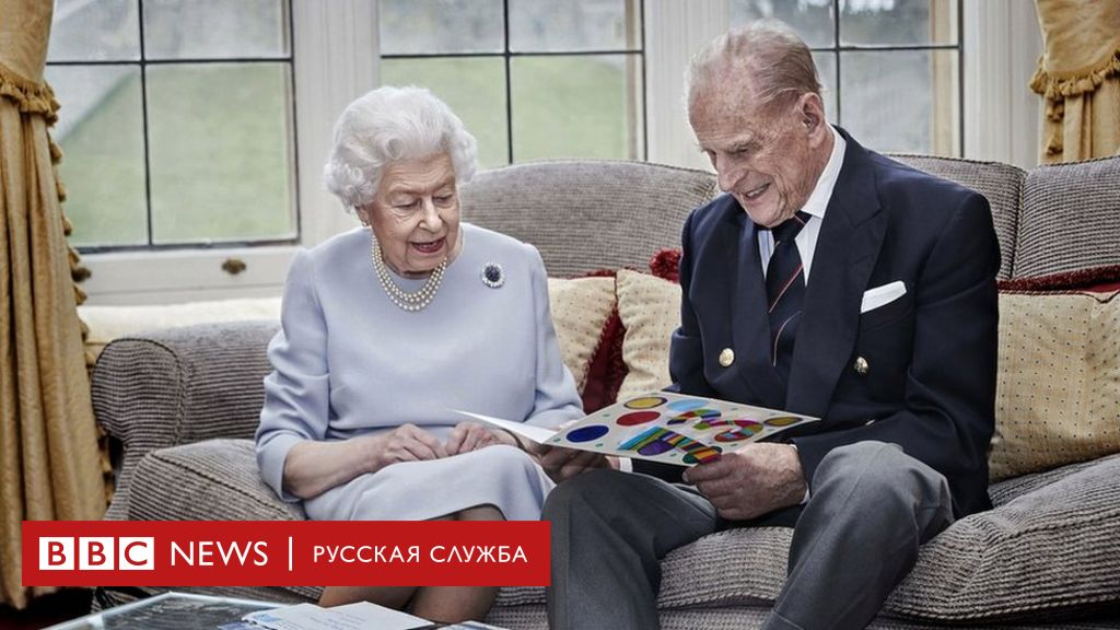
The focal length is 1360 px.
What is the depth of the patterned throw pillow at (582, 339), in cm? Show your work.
Endpoints: (575, 278), (580, 392)
Real span ~ 22.0 cm
Span in pixels = sqrt((580 - 575)**2 + (392 - 278)**2) = 114 px
Depth = focal length * real span / span in pixels = 1360 * 22.0 / 114 = 262.5 cm
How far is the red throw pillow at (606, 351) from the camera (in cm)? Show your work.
Endpoints: (610, 269), (603, 407)
Real span ~ 26.4 cm
Span in pixels = sqrt((610 - 603)**2 + (407 - 269)**2) = 138 px
Depth = focal length * real span / span in pixels = 1360 * 26.4 / 138 = 260.2 cm
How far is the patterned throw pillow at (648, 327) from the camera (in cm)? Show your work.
Endpoints: (648, 273), (650, 392)
Real span ~ 22.2 cm
Span in pixels = sqrt((650 - 648)**2 + (392 - 273)**2) = 119 px
Depth = focal length * real span / span in pixels = 1360 * 22.2 / 119 = 253.7 cm
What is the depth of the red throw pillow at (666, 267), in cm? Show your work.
Endpoints: (670, 248), (670, 281)
Real span ~ 6.3 cm
Span in pixels = 281 - 248 = 33 px
Depth = focal length * real span / span in pixels = 1360 * 6.3 / 33 = 259.6 cm
